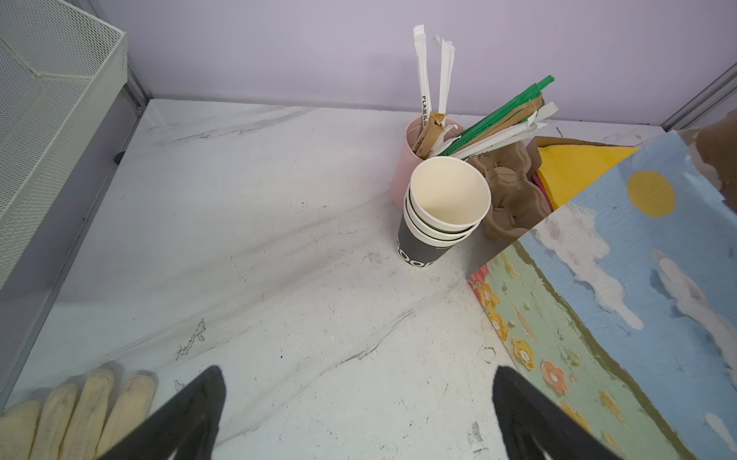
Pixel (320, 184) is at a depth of 45.6 centimetres.
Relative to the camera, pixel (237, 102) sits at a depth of 54.9 centimetres.
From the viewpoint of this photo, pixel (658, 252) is 19.2 centimetres away.
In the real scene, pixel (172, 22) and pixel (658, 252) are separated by 66.9 centimetres, point to point.
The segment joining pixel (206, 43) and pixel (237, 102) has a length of 10.5 centimetres.
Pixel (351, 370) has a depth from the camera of 33.1 centimetres.
